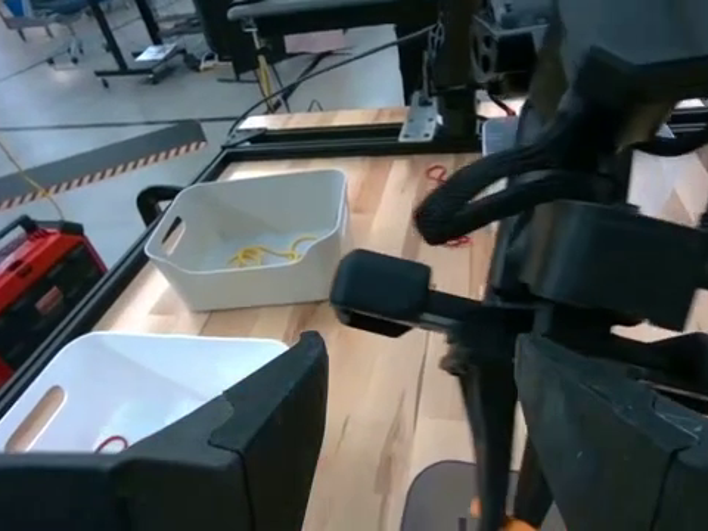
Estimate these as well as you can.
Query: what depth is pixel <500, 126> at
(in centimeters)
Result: 57.6cm
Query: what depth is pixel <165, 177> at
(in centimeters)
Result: 279.0cm
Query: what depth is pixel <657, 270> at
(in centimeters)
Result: 13.5cm
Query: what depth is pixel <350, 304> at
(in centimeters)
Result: 19.0cm
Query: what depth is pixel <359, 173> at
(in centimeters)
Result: 68.7cm
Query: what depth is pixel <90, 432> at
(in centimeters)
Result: 39.8cm
